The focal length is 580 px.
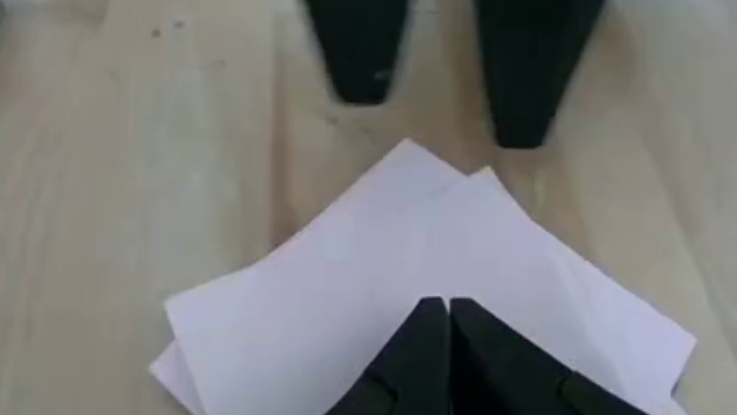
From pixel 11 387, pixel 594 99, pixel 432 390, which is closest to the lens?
pixel 432 390

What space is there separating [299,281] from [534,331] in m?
0.048

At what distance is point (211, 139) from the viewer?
140mm

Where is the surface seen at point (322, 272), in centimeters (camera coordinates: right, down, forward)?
(-0.9, 1.3, 12.0)

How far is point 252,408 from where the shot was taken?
4.10 inches

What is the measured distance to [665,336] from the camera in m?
0.115

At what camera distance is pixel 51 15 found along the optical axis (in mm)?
162

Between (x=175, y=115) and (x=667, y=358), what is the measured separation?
123mm

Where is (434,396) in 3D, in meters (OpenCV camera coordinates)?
(0.008, 0.022, 0.068)

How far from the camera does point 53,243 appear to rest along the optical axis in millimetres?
122

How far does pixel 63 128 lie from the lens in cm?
14.0

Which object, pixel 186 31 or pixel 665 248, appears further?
pixel 186 31

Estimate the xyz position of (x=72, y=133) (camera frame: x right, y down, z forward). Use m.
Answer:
(-0.069, -0.017, 0.139)

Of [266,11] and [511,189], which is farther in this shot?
[266,11]

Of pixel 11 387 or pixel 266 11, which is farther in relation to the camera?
pixel 266 11

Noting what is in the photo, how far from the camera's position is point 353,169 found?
0.448ft

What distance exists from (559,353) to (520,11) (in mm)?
75

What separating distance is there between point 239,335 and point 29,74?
0.092 metres

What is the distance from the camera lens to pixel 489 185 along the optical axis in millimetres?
135

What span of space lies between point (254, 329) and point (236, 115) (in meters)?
0.057

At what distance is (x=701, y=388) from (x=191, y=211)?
111mm

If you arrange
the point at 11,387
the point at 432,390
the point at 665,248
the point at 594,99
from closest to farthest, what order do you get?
the point at 432,390
the point at 11,387
the point at 665,248
the point at 594,99

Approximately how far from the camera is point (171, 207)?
0.129 meters
